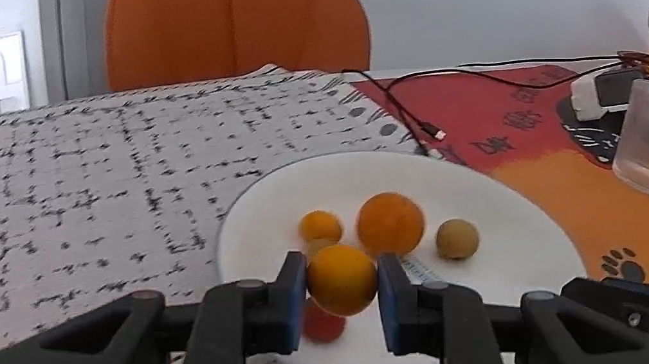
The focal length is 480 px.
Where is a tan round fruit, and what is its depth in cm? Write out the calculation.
Position in the image: (457, 238)
Opposite edges: (435, 240), (480, 240)
Apparent size = 480 - 435 = 45 px
Real size: about 2.8 cm
Distance = focal length * real size / apparent size = 480 * 2.8 / 45 = 29.9 cm
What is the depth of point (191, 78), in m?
0.72
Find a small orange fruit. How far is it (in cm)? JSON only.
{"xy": [321, 226], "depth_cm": 28.3}
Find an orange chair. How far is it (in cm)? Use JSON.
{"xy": [234, 17], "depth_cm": 78.1}
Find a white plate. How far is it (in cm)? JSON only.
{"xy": [511, 223], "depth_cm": 29.8}
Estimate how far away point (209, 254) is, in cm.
27.9
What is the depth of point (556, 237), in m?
0.27
